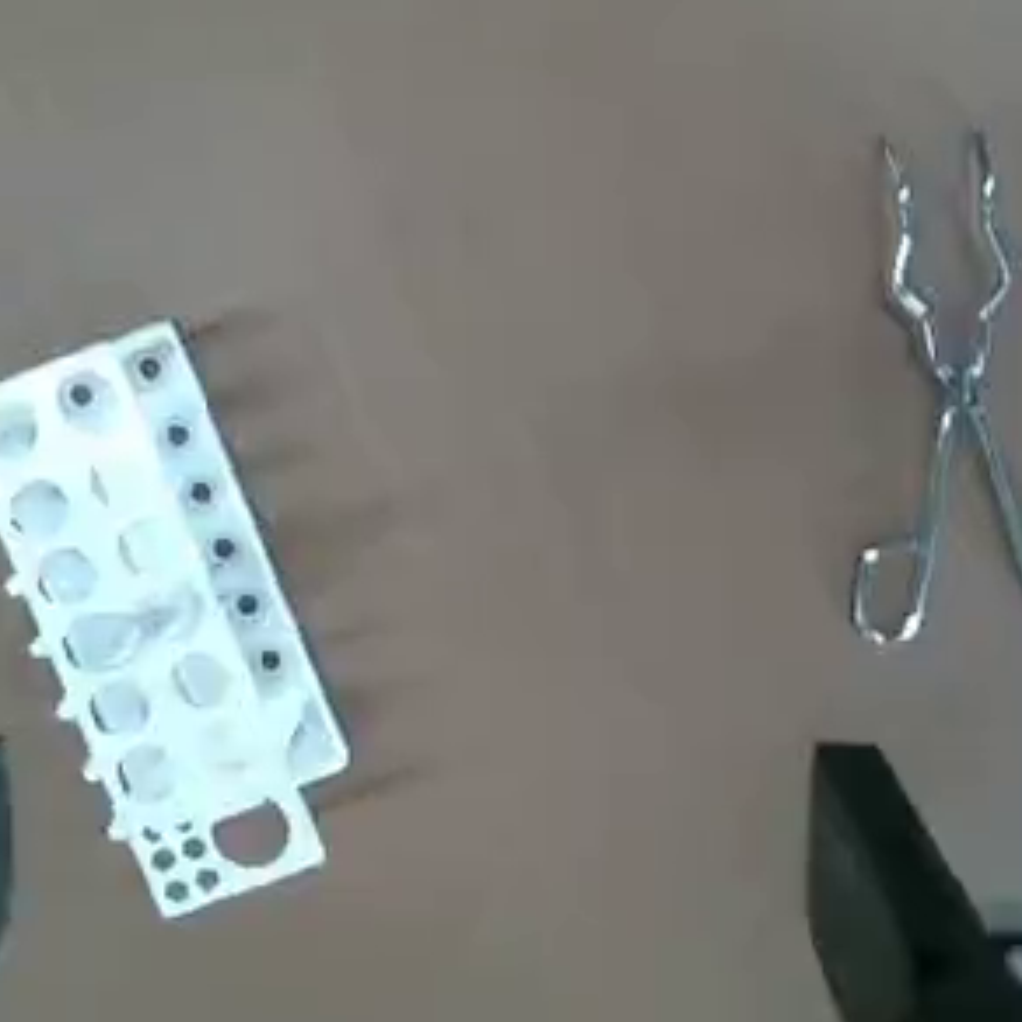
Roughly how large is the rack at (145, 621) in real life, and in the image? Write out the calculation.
True size ≈ 22.3 cm
Edges: (53, 358), (268, 883)
Size in pixels = √((268 - 53)² + (883 - 358)²) = 567 px
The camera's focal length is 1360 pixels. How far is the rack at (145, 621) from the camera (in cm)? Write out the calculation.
Distance = focal length × true size / size in pixels = 1360 × 22.3 / 567 = 53.5 cm
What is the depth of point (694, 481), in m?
0.616
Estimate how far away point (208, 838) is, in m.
0.535
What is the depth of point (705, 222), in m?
0.606
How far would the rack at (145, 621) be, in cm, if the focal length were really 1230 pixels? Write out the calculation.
Distance = focal length × true size / size in pixels = 1230 × 22.3 / 567 = 48.4 cm
